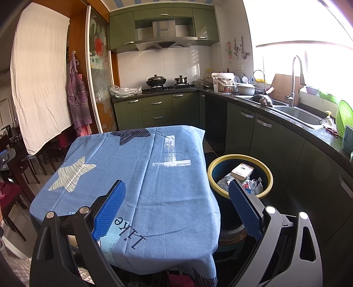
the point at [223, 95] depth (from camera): 1.13m.
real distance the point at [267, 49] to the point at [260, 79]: 0.40m.
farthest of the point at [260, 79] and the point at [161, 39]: The point at [161, 39].
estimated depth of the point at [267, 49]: 0.95m.
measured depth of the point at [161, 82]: 1.91m.
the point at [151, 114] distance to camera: 1.94m.
